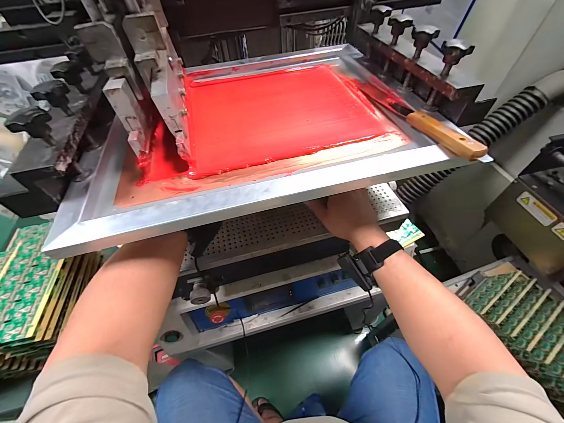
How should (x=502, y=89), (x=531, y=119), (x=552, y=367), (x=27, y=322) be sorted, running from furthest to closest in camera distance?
1. (x=531, y=119)
2. (x=502, y=89)
3. (x=552, y=367)
4. (x=27, y=322)

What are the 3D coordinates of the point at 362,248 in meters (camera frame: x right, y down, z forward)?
(0.131, 0.060, 0.390)

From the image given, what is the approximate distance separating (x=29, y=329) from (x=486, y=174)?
1.350m

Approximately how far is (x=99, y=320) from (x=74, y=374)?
0.048 m

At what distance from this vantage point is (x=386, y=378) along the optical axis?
57.3 centimetres

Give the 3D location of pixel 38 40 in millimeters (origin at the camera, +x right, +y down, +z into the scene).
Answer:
(-462, -326, 454)

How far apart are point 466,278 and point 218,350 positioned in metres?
0.979

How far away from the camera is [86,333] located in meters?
0.244

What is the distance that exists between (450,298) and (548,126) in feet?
2.828

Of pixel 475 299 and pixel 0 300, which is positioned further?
pixel 475 299

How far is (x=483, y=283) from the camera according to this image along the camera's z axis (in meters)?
0.674

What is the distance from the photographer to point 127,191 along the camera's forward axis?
0.309m

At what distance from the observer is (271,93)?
0.459 m

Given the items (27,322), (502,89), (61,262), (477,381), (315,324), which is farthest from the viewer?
(315,324)

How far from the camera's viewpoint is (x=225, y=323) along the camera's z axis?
67.6 cm

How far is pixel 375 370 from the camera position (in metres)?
0.603

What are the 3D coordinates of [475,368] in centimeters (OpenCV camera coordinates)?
(22.8, 18.5, 28.1)

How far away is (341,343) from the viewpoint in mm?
1182

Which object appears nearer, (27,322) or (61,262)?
(27,322)

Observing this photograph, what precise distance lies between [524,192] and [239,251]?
82.3cm

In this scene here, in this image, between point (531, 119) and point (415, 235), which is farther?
point (531, 119)

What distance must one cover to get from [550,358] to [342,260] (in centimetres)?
51.9

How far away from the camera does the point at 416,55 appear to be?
1.196ft
